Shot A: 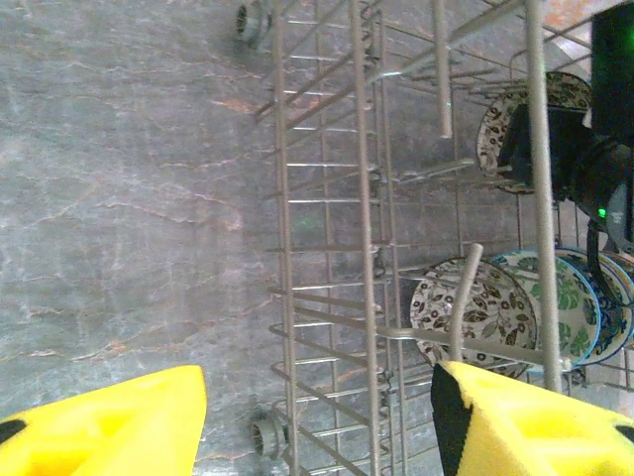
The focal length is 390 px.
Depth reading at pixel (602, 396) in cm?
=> 61.3
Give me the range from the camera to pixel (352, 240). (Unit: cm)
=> 38.0
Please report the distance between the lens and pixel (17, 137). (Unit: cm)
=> 24.9
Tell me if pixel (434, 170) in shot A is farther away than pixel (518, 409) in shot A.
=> yes
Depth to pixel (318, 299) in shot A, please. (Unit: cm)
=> 35.0
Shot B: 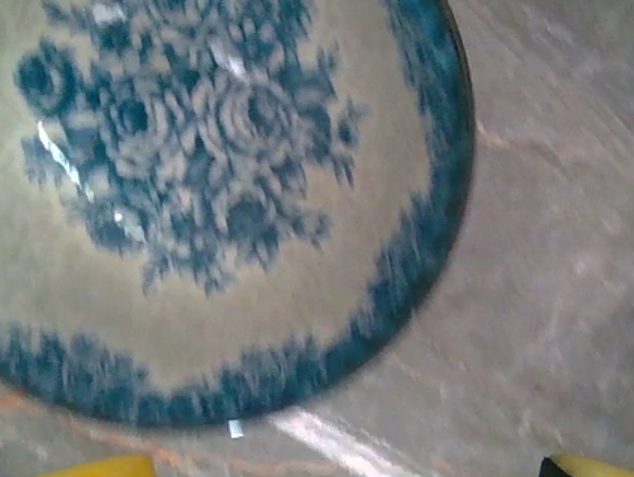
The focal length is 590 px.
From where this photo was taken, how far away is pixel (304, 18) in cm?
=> 13.6
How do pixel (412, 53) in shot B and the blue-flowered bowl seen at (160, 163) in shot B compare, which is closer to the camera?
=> pixel (412, 53) in shot B
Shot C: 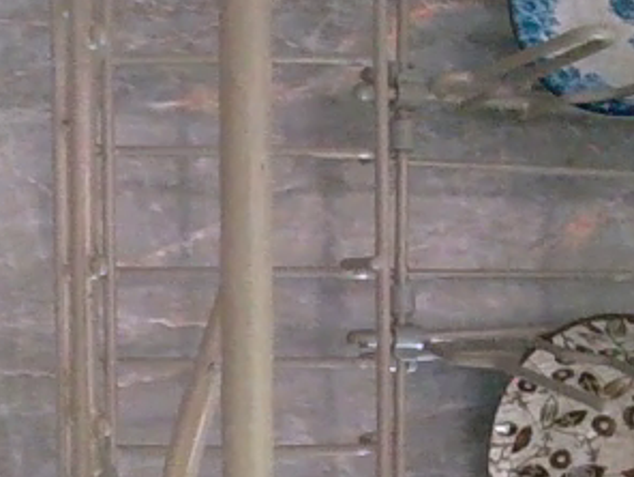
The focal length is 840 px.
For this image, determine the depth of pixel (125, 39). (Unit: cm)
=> 31.2
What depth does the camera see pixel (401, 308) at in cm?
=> 34.0
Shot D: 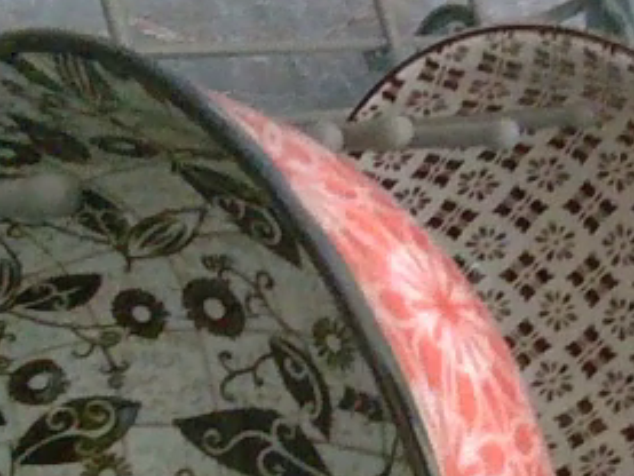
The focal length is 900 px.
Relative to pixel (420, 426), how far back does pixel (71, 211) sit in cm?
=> 6.8
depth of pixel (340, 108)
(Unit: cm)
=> 29.4
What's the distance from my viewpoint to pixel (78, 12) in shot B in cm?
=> 13.3
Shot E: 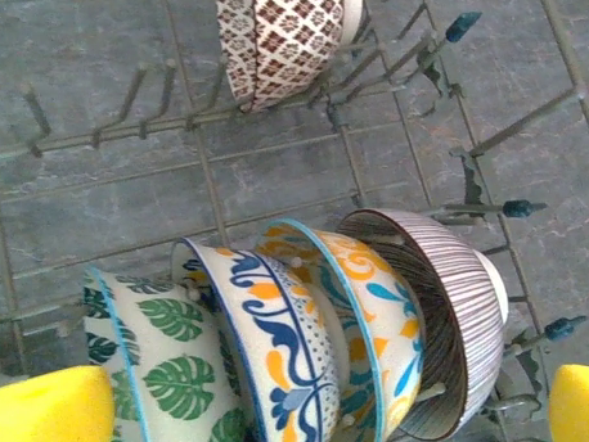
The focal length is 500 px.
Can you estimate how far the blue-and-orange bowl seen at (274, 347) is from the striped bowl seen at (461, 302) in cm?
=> 7.6
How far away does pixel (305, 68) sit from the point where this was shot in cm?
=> 23.7
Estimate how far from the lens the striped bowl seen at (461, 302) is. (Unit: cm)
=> 19.6
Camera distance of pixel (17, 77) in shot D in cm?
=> 9.8
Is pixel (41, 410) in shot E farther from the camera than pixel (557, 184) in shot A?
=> no
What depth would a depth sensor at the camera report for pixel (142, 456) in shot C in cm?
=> 30.1
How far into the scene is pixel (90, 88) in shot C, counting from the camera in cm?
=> 30.4
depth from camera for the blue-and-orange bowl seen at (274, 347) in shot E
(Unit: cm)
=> 17.8
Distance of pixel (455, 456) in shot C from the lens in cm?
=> 34.4
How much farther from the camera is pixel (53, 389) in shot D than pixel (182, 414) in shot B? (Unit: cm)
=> 2.1
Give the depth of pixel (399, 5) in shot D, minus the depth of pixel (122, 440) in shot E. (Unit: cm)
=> 6.5
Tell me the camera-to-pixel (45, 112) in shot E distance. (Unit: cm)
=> 31.7
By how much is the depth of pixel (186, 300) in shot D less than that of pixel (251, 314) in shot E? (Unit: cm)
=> 4.0
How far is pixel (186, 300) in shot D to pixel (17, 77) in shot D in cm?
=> 5.2
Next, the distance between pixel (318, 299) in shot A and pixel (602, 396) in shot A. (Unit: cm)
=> 56.1
